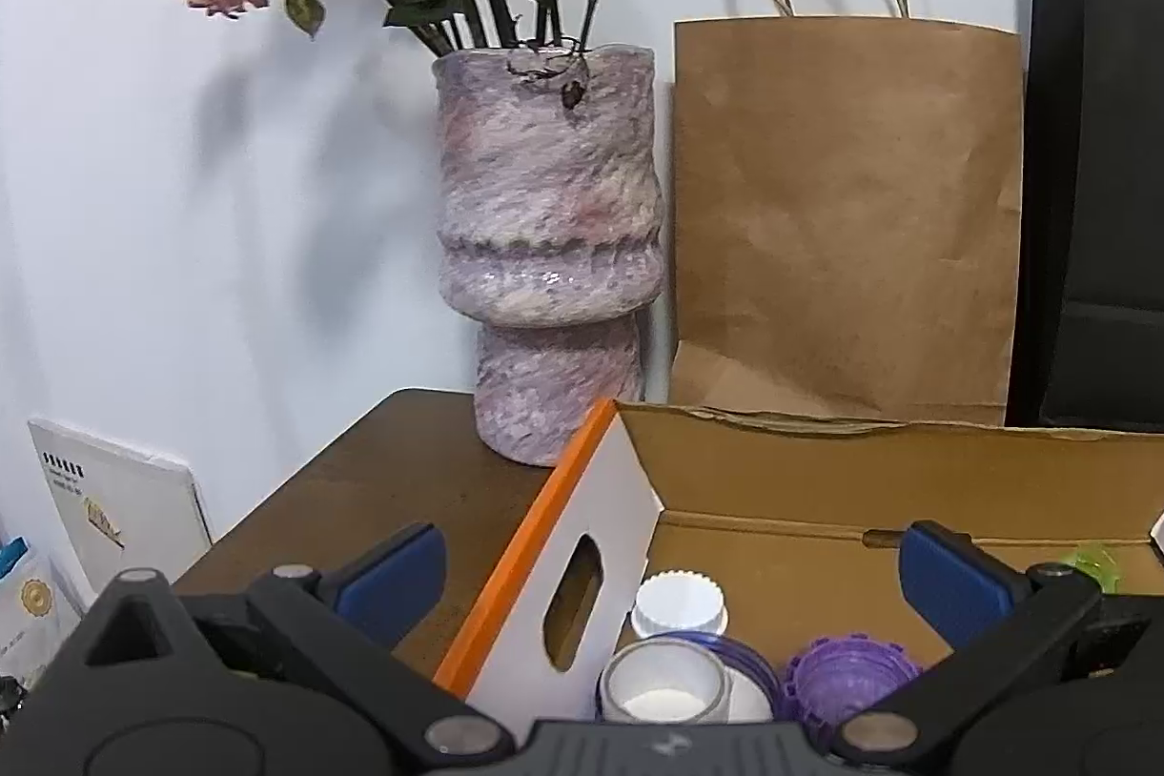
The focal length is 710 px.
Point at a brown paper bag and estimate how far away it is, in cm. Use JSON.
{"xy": [846, 156], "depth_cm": 37.1}
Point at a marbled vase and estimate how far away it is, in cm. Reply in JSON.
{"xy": [548, 191], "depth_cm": 34.4}
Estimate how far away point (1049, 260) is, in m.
0.342
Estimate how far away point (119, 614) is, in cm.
6.9
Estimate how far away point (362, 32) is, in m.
0.457
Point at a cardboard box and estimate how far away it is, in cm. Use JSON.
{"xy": [786, 509], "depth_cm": 35.3}
